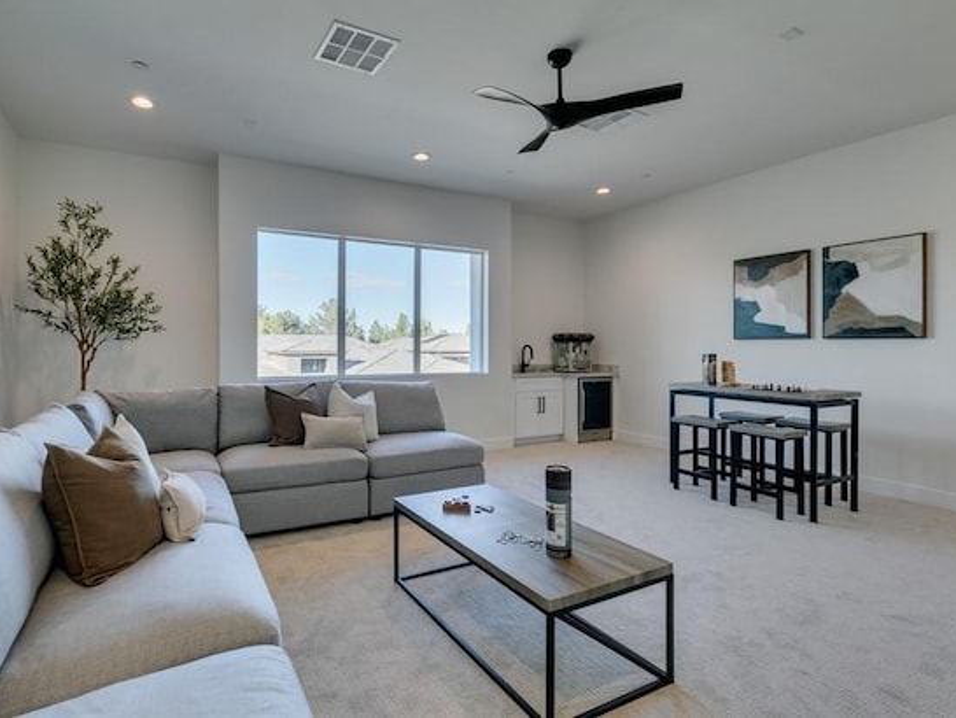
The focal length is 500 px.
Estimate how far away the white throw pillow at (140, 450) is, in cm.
224.2
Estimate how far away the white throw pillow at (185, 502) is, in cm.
186.2
